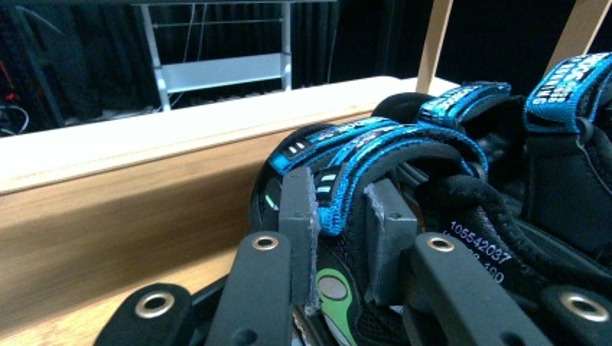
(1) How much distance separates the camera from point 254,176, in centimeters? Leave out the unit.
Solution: 27
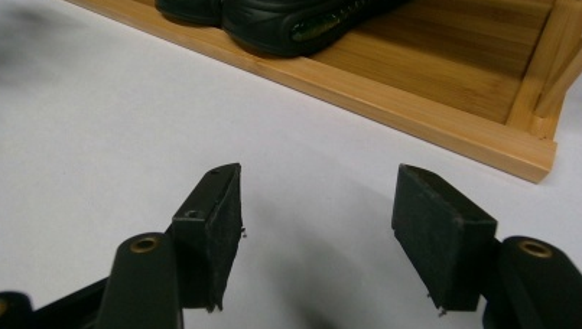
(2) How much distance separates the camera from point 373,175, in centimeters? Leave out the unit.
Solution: 15
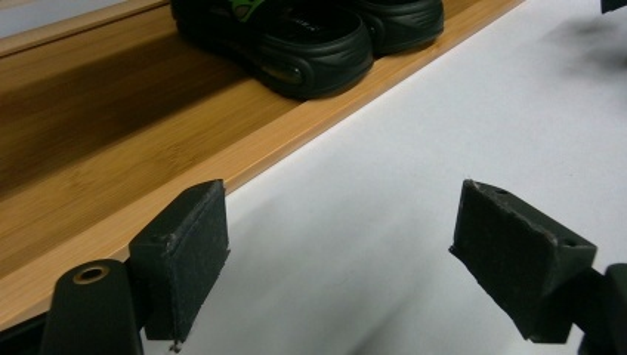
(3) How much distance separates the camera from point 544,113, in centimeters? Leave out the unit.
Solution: 21
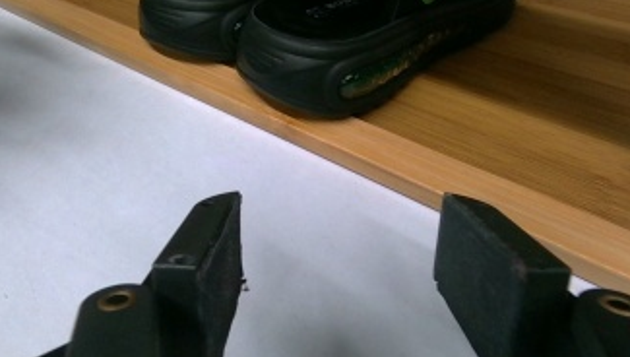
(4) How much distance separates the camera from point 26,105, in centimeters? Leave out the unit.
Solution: 21
